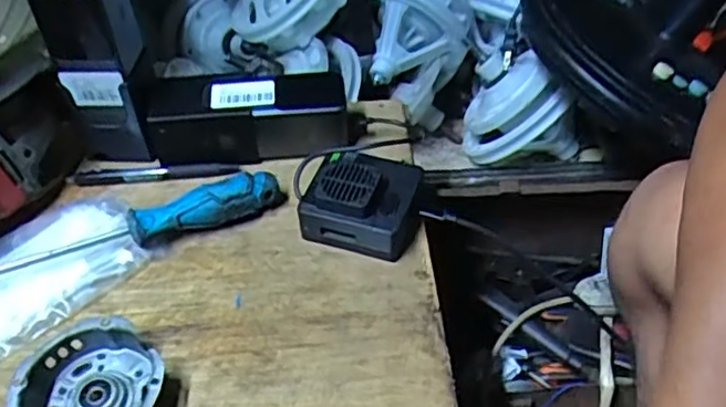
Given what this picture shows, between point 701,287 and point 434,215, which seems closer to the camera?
point 701,287

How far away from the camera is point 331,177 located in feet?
1.61

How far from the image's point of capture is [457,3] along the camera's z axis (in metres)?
0.73

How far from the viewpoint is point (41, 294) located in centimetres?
46.6

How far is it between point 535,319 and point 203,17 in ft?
1.60

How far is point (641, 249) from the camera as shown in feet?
1.16

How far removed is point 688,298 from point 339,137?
1.115 ft

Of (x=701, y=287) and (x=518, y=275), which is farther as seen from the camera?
(x=518, y=275)

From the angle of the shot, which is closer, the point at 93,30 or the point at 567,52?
the point at 93,30

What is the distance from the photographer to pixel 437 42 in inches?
28.91

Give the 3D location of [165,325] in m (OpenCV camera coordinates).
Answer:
(-0.133, 0.082, 0.462)

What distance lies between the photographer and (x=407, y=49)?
761 millimetres

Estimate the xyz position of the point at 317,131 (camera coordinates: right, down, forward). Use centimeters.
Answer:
(-3.6, -5.7, 54.4)

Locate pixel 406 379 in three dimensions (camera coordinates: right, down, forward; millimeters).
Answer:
(28, 112, 434)

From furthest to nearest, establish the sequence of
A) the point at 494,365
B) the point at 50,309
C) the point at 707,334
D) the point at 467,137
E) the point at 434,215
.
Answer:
the point at 467,137 → the point at 494,365 → the point at 434,215 → the point at 50,309 → the point at 707,334

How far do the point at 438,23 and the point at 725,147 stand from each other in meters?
0.47

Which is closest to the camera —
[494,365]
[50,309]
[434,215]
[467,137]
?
[50,309]

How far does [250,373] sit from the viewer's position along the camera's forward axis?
437mm

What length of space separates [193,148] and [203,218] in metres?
0.08

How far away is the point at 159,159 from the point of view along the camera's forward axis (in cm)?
55.5

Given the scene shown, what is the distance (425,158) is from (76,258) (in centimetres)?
42.0

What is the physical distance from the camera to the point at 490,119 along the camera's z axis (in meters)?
0.72

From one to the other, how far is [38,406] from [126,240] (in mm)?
129
